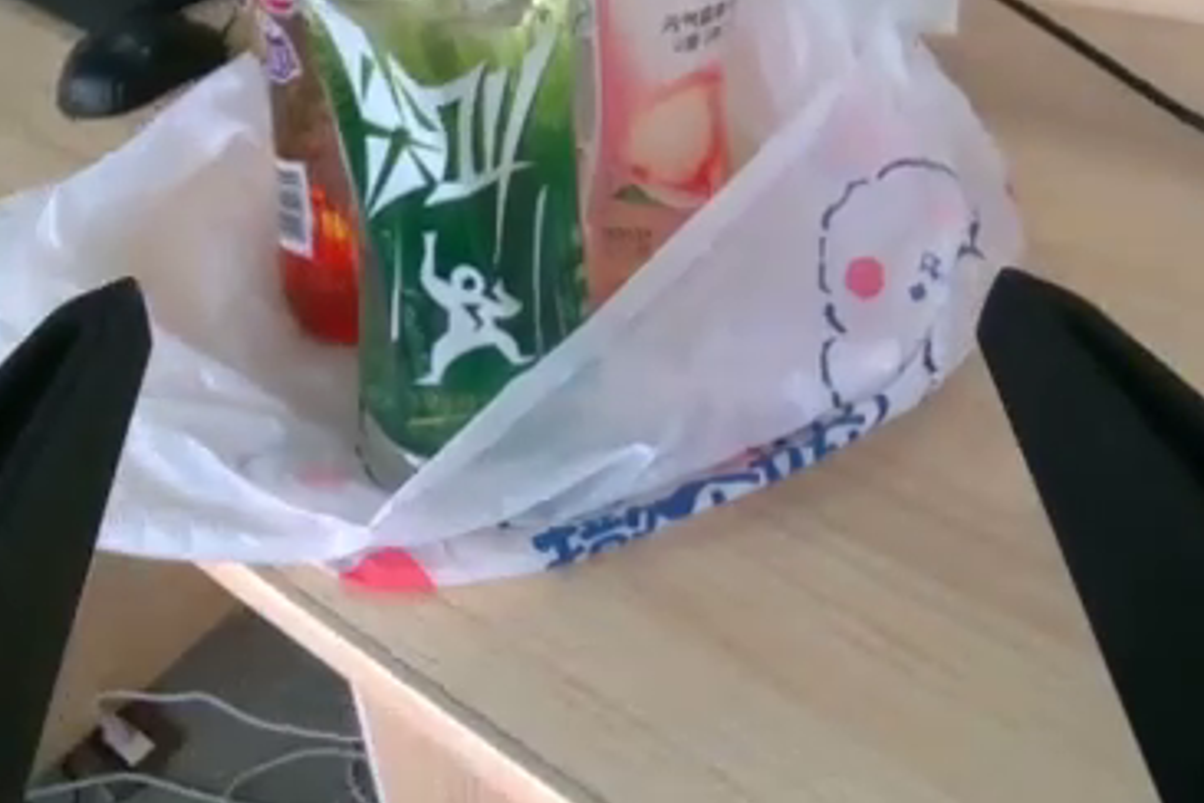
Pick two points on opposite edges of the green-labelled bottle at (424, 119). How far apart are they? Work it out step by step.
Actual span ≈ 5.8 cm
Edges: (332, 123), (585, 113)
Span in the image = √((585 - 332)² + (123 - 113)²) = 253 px
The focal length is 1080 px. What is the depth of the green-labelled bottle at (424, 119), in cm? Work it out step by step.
Distance = focal length × actual span / span in the image = 1080 × 5.8 / 253 = 24.8 cm
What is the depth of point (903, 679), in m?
0.26
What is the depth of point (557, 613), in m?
0.28
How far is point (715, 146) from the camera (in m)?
0.34
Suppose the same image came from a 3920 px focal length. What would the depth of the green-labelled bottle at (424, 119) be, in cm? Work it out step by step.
Distance = focal length × actual span / span in the image = 3920 × 5.8 / 253 = 89.9 cm
